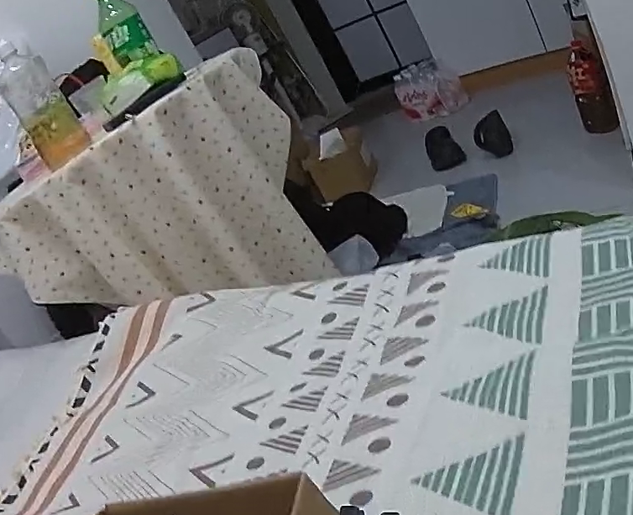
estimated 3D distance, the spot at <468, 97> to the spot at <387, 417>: 91.6 inches
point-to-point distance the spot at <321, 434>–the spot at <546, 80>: 88.4 inches
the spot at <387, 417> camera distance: 17.6 inches
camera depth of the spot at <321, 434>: 18.8 inches
